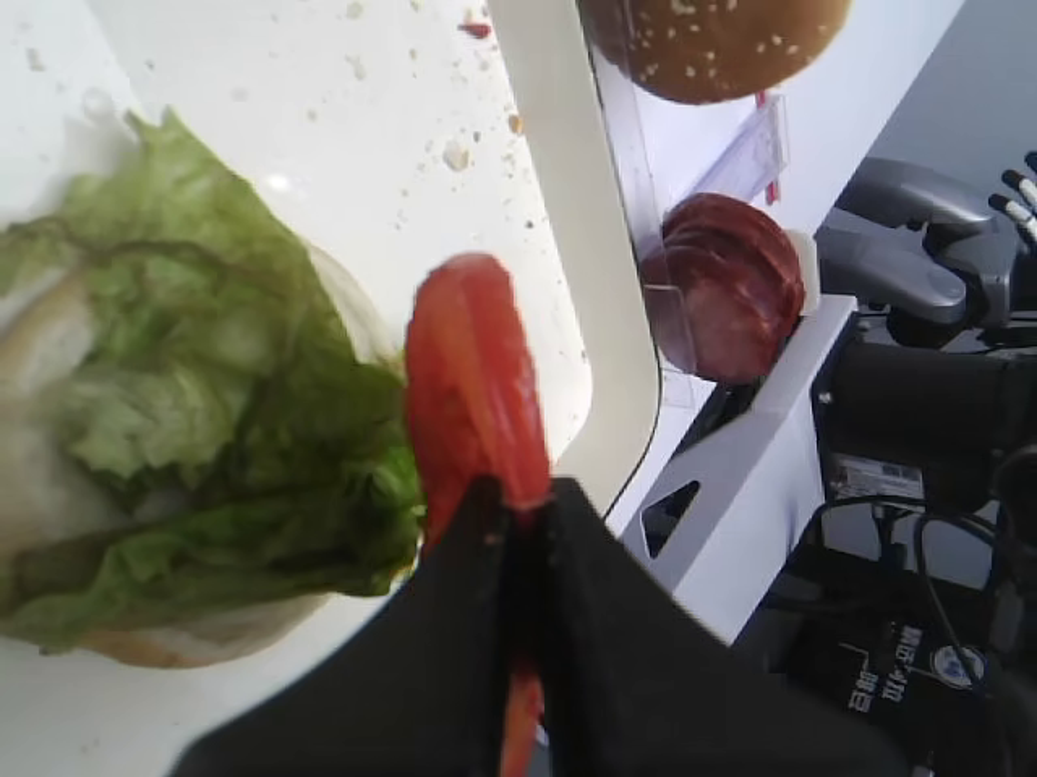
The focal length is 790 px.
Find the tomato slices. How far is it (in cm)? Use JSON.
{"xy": [472, 389], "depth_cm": 11.3}
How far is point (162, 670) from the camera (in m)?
0.171
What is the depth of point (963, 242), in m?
1.159
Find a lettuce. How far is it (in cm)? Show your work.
Location: (196, 382)
Edge pixels: (138, 119), (218, 611)
Span in the image = √((218 − 138)² + (611 − 119)²) = 498 px
True span ≈ 8.8 cm
Distance = focal length × true span / span in the image = 790 × 8.8 / 498 = 14.0 cm
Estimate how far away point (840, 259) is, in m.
1.167
